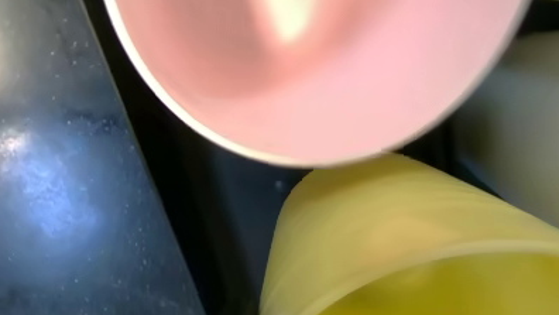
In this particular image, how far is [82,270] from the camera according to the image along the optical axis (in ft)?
0.583

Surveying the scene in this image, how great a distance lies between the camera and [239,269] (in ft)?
0.616

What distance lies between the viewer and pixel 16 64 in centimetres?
15.2

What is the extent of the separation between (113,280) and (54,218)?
1.41 inches

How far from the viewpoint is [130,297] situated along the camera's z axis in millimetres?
187

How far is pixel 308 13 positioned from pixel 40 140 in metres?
0.105

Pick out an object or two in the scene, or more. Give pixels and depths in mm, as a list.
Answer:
- pink cup [316, 31]: 153 mm

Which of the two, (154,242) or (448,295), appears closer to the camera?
(448,295)

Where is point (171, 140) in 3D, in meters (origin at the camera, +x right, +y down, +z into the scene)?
(-0.041, -0.006, 0.169)

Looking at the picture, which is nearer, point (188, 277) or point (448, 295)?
point (448, 295)

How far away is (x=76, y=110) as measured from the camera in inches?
6.35

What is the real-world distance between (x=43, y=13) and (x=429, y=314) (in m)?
0.162

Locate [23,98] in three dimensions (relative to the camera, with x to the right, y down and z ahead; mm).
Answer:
(-91, -21, 155)

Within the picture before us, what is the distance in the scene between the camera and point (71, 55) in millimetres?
156

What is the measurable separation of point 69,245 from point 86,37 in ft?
0.264

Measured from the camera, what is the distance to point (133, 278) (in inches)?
7.26

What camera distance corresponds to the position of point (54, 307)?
7.05 inches
